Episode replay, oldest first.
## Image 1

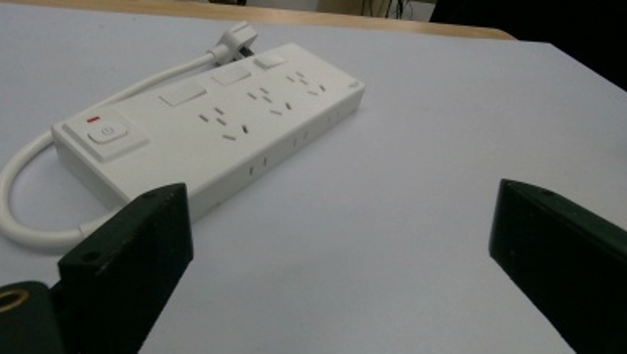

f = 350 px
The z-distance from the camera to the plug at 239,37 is 291 millimetres.
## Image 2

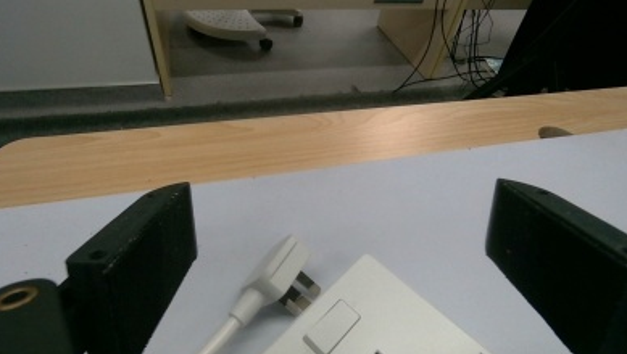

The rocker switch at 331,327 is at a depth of 173 millimetres.
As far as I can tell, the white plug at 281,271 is 182 millimetres from the camera.
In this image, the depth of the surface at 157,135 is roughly 318 millimetres.
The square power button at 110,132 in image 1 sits 187 millimetres from the camera.
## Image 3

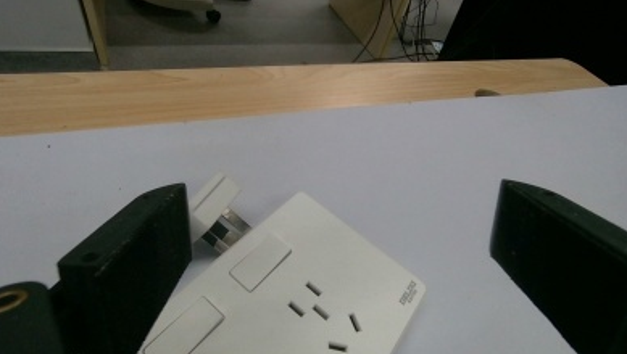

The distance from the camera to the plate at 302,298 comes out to 156 millimetres.
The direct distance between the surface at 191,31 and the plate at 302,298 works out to 1622 millimetres.
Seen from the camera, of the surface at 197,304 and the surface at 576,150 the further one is the surface at 576,150.
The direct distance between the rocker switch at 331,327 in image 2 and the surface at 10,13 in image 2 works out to 1380 millimetres.
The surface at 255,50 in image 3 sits 1526 millimetres from the camera.
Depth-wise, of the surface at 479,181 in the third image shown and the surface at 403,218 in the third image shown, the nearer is the surface at 403,218 in the third image shown.
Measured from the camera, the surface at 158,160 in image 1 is 186 millimetres away.
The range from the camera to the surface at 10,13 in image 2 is 1027 millimetres.
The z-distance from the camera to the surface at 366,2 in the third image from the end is 1657 millimetres.
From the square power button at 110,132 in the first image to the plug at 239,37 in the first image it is 148 millimetres.
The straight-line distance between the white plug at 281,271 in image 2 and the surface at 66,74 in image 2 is 1385 millimetres.
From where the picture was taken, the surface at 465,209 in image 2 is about 275 millimetres away.
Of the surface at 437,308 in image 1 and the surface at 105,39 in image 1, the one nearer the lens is the surface at 437,308 in image 1.
